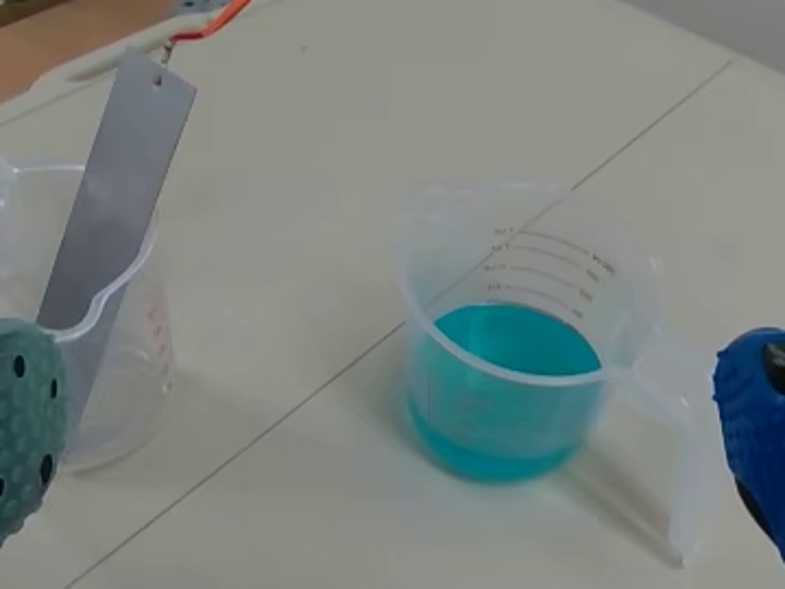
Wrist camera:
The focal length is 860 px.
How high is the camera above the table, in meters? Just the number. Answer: 0.296
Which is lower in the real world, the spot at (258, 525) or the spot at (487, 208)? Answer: spot at (258, 525)
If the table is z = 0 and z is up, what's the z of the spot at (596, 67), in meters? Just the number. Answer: 0.000
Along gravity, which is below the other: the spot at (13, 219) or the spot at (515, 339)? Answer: spot at (515, 339)
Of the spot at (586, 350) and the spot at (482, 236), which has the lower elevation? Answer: spot at (586, 350)
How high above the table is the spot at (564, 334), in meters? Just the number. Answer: 0.038
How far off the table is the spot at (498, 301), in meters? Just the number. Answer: 0.041
